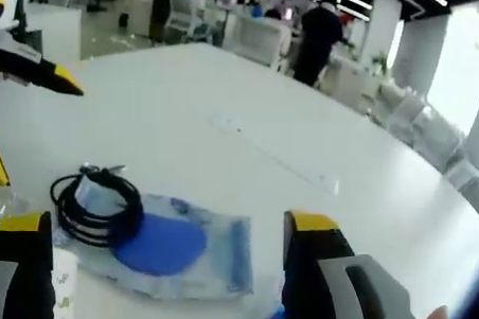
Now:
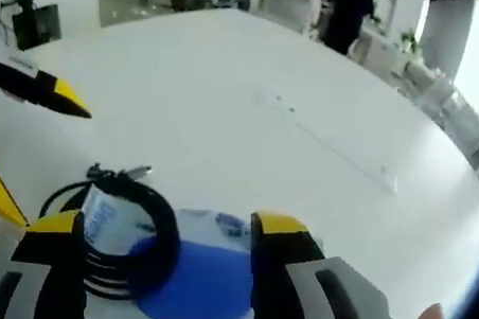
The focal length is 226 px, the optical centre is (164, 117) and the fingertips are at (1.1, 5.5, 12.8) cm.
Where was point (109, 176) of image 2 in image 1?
[96, 171]
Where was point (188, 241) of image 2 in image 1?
[149, 213]
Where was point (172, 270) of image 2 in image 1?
[138, 231]
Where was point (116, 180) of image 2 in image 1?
[100, 174]
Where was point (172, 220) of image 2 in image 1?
[138, 200]
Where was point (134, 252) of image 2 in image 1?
[112, 219]
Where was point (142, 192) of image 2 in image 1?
[118, 182]
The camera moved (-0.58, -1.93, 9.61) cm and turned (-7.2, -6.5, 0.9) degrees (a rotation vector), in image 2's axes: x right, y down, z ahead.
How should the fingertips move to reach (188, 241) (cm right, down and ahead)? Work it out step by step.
Same point in image 1: (149, 213)
Lens distortion: too large to triangulate
Depth by eye ≈ 16.1 cm
Right of the camera ≈ 1.9 cm
Down from the camera ≈ 10.0 cm
Offset = (right, down, depth) − fingertips = (1.9, 10.0, 16.1) − (1.1, 5.5, 12.8) = (0.8, 4.5, 3.3) cm
Would the fingertips close on that exact spot? no
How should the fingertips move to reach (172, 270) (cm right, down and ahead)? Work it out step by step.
Same point in image 1: (138, 231)
Lens distortion: too large to triangulate
Depth by eye ≈ 13.7 cm
Right of the camera ≈ 0.5 cm
Down from the camera ≈ 11.3 cm
Offset = (right, down, depth) − fingertips = (0.5, 11.3, 13.7) − (1.1, 5.5, 12.8) = (-0.6, 5.8, 0.9) cm
Would the fingertips close on that exact spot? no
